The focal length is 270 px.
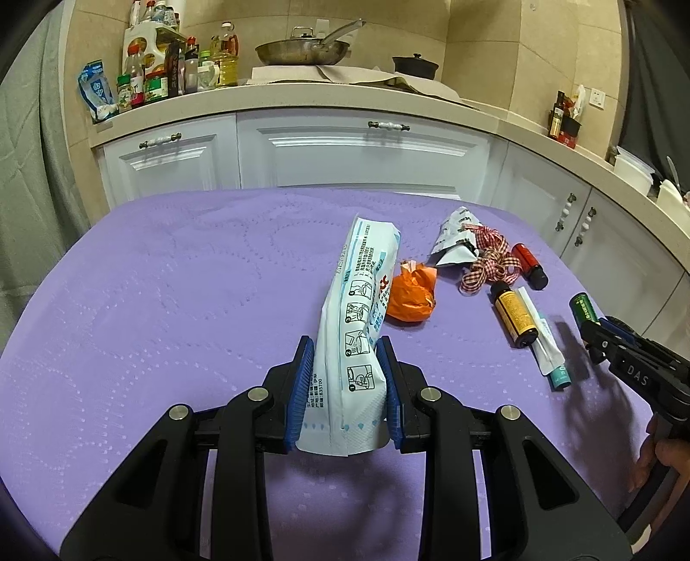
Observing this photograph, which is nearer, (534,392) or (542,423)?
(542,423)

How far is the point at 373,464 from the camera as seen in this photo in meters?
0.124

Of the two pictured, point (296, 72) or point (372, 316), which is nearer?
point (372, 316)

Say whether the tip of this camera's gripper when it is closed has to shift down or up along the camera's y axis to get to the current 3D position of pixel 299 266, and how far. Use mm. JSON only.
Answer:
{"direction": "up", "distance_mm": 47}

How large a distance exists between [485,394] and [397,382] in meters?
0.120

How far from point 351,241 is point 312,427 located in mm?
93

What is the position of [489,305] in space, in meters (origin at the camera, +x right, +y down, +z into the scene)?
(0.137, 0.025, 0.230)

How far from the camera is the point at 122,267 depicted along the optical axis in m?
0.226

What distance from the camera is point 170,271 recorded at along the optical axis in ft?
0.751

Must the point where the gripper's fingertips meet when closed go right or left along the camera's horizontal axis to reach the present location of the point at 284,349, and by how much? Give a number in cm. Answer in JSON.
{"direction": "left", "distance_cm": 4.3}

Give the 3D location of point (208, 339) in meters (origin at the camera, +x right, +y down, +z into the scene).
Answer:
(-0.103, 0.045, 0.177)

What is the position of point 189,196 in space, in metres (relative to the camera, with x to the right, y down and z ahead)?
(-0.255, -0.135, 0.365)

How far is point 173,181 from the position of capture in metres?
0.544

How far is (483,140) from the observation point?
71.0 cm

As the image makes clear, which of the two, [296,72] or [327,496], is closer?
[327,496]

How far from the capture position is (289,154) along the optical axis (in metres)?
0.617

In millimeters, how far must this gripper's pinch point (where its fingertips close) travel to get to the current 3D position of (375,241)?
58

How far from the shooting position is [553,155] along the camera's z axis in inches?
19.76

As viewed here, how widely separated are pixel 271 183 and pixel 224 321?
1.829 ft

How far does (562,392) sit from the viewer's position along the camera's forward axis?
15.5 cm

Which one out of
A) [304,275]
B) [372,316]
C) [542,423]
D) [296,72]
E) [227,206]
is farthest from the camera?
[296,72]

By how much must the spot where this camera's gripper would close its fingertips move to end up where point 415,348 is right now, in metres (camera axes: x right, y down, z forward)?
(0.052, 0.016, 0.060)

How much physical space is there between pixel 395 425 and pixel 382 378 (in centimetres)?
2.4

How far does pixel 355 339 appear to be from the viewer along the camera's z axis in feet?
0.343

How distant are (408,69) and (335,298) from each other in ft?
3.323

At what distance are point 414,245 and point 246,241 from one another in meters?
0.188

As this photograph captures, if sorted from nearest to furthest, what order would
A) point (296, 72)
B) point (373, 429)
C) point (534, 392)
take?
point (373, 429)
point (534, 392)
point (296, 72)
